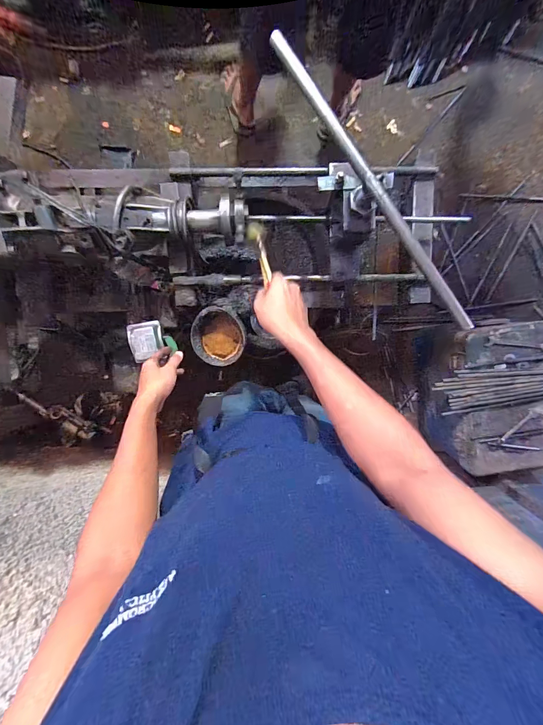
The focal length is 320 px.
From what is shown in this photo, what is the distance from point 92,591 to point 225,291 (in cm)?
51.7

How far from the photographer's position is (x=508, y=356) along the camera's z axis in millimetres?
1022

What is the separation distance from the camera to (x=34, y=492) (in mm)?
1037

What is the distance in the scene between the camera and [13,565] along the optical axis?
2.447 feet

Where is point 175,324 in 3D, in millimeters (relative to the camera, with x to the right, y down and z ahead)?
(-224, -89, 756)

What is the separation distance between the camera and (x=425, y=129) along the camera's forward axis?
1371mm

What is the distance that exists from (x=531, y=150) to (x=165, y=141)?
1.441m

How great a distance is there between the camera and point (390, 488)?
36.6 cm

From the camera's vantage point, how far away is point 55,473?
45.12 inches

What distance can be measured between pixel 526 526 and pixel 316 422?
921 millimetres

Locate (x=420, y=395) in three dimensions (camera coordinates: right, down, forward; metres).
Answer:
(0.629, 0.141, 1.363)

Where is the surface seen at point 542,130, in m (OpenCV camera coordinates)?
(1.107, -0.946, 1.320)

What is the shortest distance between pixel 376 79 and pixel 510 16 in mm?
487

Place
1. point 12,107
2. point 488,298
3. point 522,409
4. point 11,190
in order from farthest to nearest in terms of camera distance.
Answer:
point 488,298
point 522,409
point 12,107
point 11,190

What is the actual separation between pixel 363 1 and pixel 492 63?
24.26 inches

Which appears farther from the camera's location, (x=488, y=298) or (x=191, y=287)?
(x=488, y=298)

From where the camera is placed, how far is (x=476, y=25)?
1154mm

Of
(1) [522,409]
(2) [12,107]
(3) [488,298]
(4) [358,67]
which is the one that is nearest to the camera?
(2) [12,107]

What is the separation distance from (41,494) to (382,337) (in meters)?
1.384

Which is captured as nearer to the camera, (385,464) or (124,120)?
(385,464)

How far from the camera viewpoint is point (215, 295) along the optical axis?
0.670 metres

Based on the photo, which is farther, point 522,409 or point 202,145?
point 202,145

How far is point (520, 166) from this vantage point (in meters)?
1.308
